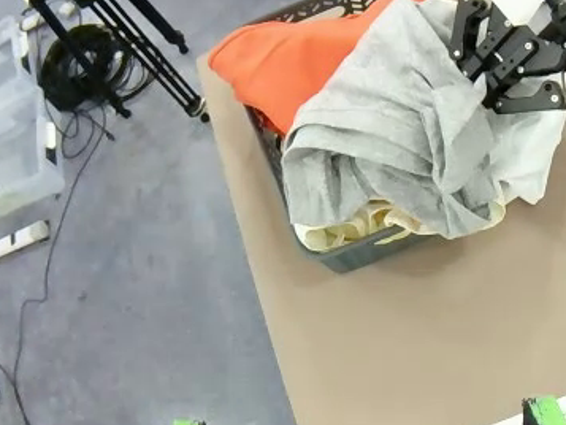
- In this image, which is closer: point (237, 159) or point (157, 311)?
- Point (237, 159).
- In this image, which is closer: point (262, 281) or point (336, 145)?
- Point (336, 145).
- In this image, which is closer: point (512, 176) or point (367, 340)?
- Point (512, 176).
- Point (203, 121) — depth?
- 180.9 cm.
